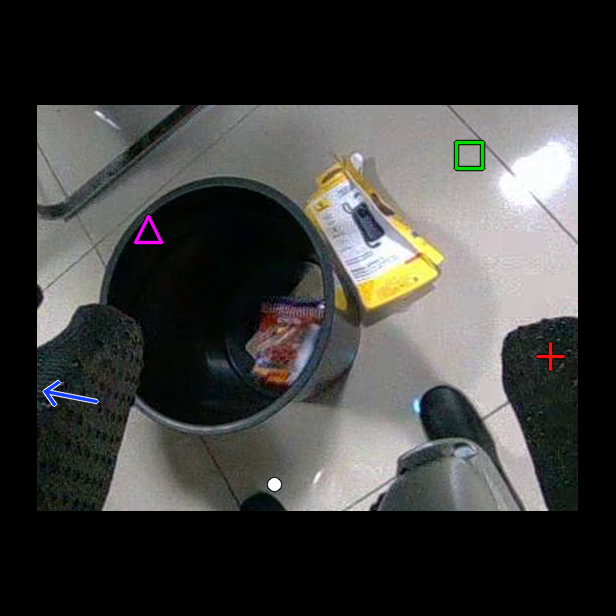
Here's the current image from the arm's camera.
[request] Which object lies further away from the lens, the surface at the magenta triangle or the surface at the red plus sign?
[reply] surface at the magenta triangle
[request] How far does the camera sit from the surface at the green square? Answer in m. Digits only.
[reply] 0.694
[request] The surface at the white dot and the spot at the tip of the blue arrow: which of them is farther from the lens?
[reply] surface at the white dot
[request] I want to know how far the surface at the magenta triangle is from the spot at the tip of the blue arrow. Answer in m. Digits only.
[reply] 0.491
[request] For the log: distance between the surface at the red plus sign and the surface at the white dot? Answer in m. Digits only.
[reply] 0.667
